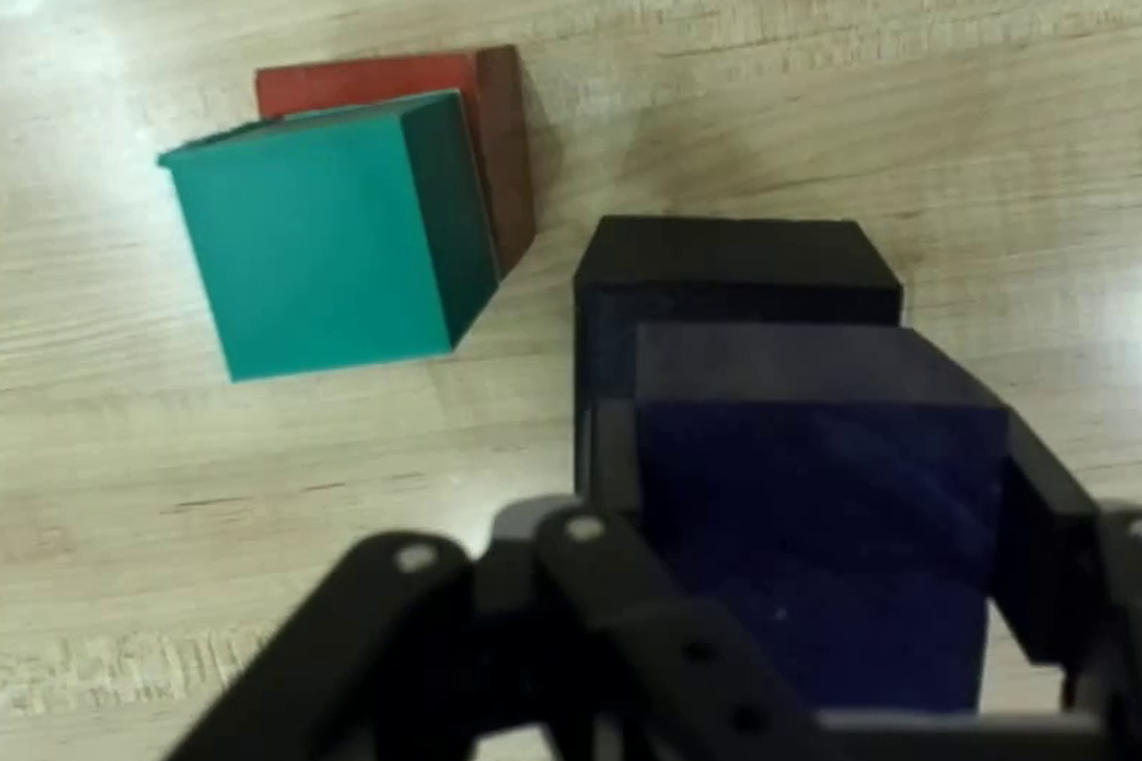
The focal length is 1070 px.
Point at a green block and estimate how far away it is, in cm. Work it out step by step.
Position in the image: (329, 197)
Edges: (308, 114), (358, 362)
Apparent size = sqrt((358 - 308)^2 + (362 - 114)^2) = 253 px
Real size ≈ 4.5 cm
Distance = focal length * real size / apparent size = 1070 * 4.5 / 253 = 19.0 cm
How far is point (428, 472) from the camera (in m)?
0.31
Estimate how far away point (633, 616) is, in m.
0.10
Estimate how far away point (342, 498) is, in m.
0.32
